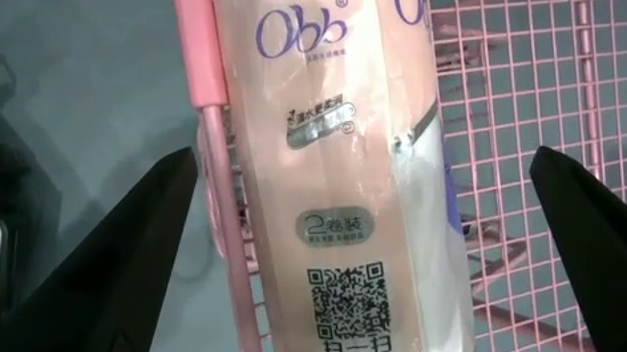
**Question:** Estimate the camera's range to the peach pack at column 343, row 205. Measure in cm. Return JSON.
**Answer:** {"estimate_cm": 14.7}

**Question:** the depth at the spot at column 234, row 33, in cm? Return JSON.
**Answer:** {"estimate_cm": 15.1}

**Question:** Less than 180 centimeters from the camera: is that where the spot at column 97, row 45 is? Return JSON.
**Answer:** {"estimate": true}

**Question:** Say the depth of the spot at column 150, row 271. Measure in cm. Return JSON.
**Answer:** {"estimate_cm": 9.9}

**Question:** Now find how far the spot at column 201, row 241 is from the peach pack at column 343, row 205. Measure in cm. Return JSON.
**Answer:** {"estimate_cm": 77.5}

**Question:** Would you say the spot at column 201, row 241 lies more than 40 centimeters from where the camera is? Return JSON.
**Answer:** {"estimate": true}

